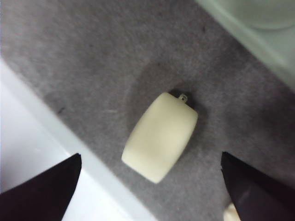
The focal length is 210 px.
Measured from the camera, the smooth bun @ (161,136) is 14.4 centimetres away.
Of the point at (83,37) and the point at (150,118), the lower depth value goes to the point at (150,118).
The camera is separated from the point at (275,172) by 15.7 centimetres.
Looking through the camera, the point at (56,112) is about 19.4 centimetres away.
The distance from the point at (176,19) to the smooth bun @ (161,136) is 9.0 centimetres.
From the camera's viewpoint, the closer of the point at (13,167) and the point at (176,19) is the point at (176,19).
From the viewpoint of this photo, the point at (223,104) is 15.9 centimetres away.
